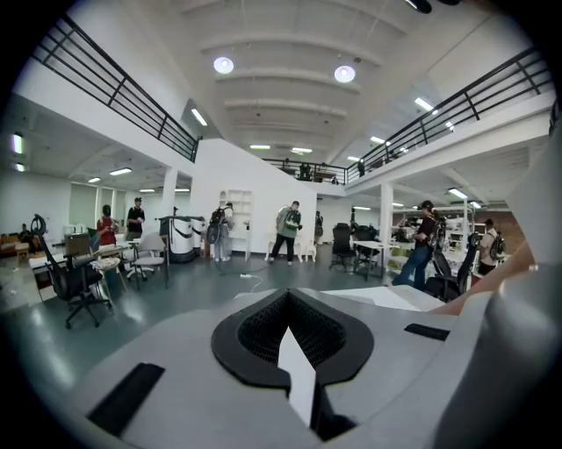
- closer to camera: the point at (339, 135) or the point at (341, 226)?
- The point at (341, 226).
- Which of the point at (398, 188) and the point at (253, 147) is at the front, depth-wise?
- The point at (398, 188).
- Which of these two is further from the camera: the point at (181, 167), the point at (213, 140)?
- The point at (213, 140).
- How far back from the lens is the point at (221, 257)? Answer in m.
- 2.97 meters.
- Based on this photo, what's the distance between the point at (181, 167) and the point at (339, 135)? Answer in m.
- 6.48 meters.
